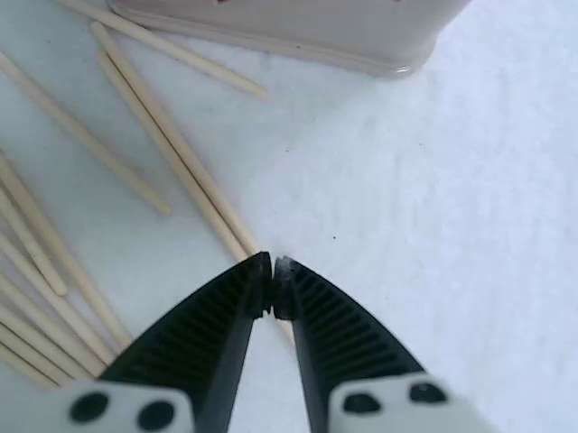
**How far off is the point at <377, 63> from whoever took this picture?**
around 17.7 centimetres

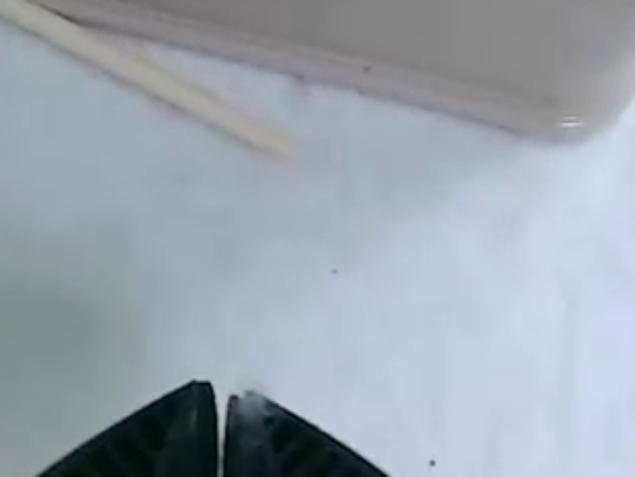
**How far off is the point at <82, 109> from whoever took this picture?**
around 20.5 centimetres

